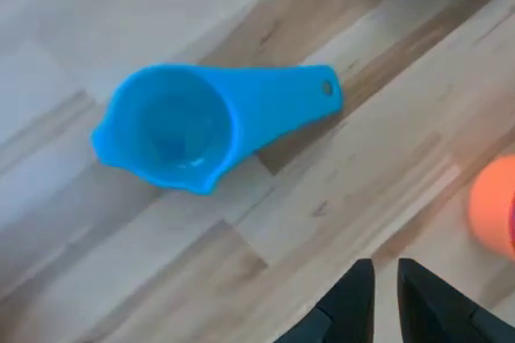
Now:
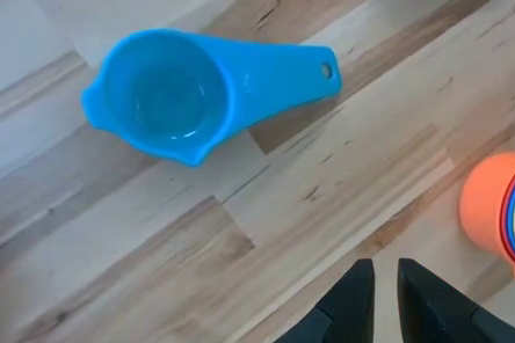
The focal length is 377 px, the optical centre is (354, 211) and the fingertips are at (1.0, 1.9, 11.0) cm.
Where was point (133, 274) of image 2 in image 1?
[152, 300]
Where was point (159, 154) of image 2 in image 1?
[169, 185]
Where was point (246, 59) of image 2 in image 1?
[248, 86]
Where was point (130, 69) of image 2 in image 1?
[136, 106]
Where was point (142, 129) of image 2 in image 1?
[151, 162]
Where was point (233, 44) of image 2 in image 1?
[234, 72]
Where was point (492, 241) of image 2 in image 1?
[503, 245]
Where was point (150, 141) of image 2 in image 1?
[160, 174]
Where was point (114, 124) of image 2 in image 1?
[124, 161]
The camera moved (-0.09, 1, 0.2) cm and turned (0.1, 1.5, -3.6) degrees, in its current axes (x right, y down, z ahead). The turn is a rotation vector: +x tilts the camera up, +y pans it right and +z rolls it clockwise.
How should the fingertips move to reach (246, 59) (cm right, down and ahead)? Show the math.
Same point in image 1: (248, 86)
Lens distortion: small
Without the rotation = (248, 86) rotated by (-0.1, -1.5, 3.6) degrees = (245, 79)
Disparity in y = 79 - 59 = 20 px
Pixels from centre = 79 - 211 = -132 px
Depth = (focal length * move down - pixels from centre * move ahead) / disparity = (377 * 1 - (-132) * 0.2) / 20 = (377 - (-26.4)) / 20 = 403.4 / 20 = 20.2 cm
Right of the camera = (x - centre x) * depth / focal length = (246 - 354) * 20.2 / 377 = -5.8 cm
Down from the camera = (y - centre y) * depth / focal length = (59 - 211) * 20.2 / 377 = -8.1 cm
From the fingertips = (right, down, depth) - fingertips = (-5.8, -8.1, 20.2) - (1.0, 1.9, 11.0) = (-6.8, -10.0, 9.2) cm
Between the fingers? no
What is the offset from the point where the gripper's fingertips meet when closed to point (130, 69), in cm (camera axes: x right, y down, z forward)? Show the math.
Same point in image 1: (136, 106)
Lens distortion: small
Without the rotation = (136, 106) rotated by (-0.1, -1.5, 3.6) degrees = (130, 91)
Disparity in y = 91 - 69 = 22 px
Pixels from centre = 91 - 211 = -120 px
Depth = (focal length * move down - pixels from centre * move ahead) / disparity = (377 * 1 - (-120) * 0.2) / 22 = (377 - (-24)) / 22 = 401 / 22 = 18.2 cm
Right of the camera ~ -11.0 cm
Down from the camera ~ -7.0 cm
From the fingertips = (right, down, depth) - fingertips = (-11.0, -7.0, 18.2) - (1.0, 1.9, 11.0) = (-12.0, -8.9, 7.2) cm
Between the fingers? no
